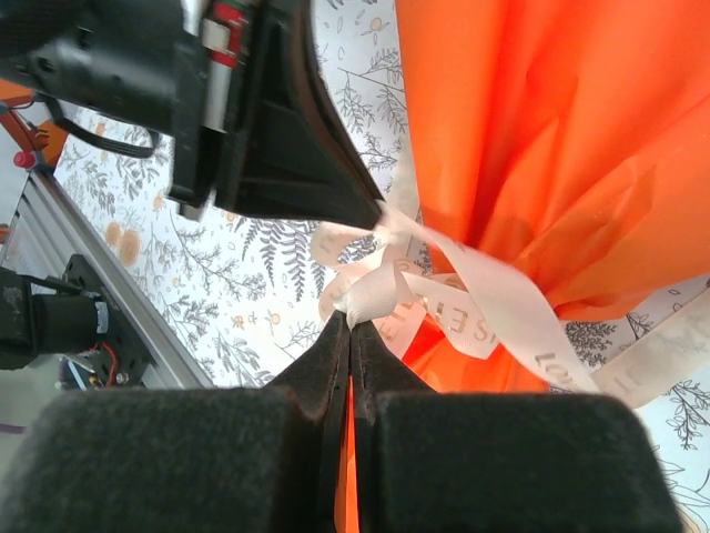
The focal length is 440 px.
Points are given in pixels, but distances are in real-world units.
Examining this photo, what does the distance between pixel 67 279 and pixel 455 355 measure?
50.8 cm

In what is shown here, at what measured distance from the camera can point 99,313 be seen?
467 millimetres

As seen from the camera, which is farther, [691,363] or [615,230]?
[691,363]

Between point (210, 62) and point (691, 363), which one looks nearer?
point (210, 62)

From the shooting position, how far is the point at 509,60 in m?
0.224

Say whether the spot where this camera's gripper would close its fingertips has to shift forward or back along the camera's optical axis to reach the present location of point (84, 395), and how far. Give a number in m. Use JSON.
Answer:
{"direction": "back", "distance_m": 0.114}

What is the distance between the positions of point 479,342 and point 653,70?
13.4cm

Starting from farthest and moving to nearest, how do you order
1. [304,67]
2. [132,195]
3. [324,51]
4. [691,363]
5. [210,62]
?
[132,195]
[324,51]
[691,363]
[304,67]
[210,62]

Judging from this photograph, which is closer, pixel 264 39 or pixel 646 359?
pixel 264 39

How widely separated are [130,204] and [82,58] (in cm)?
35.7

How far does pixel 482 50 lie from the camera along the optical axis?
0.206 meters

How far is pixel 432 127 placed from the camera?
0.216m

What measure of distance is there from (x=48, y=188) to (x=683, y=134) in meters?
0.714

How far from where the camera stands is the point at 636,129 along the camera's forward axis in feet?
0.595

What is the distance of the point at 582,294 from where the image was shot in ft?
0.578

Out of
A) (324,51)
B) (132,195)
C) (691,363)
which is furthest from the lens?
(132,195)

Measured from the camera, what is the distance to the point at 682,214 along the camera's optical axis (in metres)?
0.153

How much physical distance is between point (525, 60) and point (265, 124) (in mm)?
140

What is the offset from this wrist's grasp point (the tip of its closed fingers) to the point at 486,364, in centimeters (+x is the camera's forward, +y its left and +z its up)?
(5.7, -6.3, -2.8)

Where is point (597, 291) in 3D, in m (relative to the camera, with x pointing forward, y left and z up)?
(0.173, -0.096, -0.011)

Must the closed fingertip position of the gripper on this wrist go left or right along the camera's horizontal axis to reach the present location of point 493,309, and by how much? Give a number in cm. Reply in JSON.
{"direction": "right", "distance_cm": 5.8}

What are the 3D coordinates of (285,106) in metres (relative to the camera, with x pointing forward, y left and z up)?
(0.177, 0.029, 0.064)

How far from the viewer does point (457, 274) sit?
20.1 centimetres

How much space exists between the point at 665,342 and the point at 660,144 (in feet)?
0.346

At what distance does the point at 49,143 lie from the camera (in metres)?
0.639

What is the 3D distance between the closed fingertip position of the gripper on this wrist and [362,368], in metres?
0.056

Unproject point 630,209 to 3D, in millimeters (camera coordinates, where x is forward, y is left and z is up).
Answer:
(163, -103, 21)
